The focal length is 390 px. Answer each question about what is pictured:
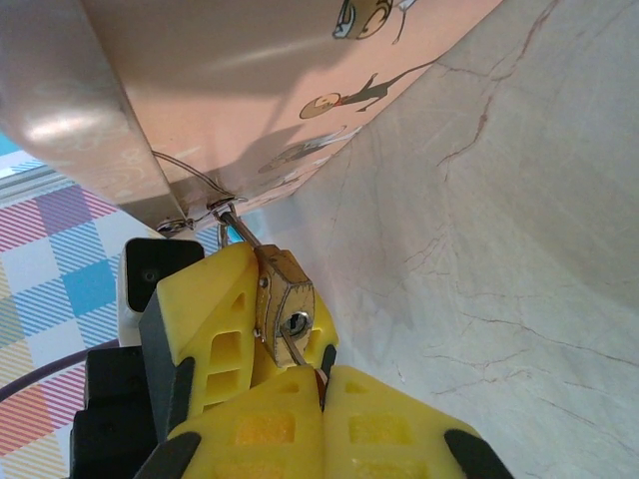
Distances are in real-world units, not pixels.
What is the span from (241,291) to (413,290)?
0.075m

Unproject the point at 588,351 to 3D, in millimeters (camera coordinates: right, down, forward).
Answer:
(63, 26, 90)

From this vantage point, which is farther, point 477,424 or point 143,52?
point 477,424

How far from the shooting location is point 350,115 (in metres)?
0.118

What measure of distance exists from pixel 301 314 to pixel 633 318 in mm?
77

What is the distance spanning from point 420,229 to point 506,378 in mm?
55

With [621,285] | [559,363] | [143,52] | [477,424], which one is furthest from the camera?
[477,424]

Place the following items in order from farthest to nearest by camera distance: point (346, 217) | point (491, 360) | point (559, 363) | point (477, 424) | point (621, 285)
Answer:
point (346, 217), point (477, 424), point (491, 360), point (559, 363), point (621, 285)

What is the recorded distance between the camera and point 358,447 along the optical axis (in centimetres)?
6.0

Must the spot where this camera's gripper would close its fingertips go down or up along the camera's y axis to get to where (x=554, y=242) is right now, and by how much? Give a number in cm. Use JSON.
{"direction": "up", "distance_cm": 3.5}

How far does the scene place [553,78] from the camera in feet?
0.237

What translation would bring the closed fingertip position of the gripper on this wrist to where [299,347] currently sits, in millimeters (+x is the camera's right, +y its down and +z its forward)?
(-6, -2, 27)

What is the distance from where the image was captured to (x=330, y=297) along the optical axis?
0.288m

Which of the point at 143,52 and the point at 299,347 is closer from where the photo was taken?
the point at 143,52

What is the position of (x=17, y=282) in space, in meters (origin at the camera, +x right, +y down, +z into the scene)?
(-0.559, 0.079, 0.731)

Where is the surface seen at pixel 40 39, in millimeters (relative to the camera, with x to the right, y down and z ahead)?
(-30, -22, 42)

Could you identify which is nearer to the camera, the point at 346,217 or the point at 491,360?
the point at 491,360

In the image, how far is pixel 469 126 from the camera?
96mm

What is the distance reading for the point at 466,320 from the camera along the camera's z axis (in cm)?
13.2

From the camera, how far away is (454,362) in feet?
0.496

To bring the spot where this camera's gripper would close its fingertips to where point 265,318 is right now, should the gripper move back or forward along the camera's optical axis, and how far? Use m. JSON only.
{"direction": "forward", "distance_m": 0.025}

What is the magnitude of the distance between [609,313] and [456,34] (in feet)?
0.222

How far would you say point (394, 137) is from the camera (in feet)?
0.422

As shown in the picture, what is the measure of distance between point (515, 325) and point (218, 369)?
0.088m

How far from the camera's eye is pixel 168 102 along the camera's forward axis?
0.063 meters

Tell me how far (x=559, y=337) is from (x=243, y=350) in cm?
8.8

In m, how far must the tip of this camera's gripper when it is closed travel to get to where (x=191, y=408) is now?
0.049
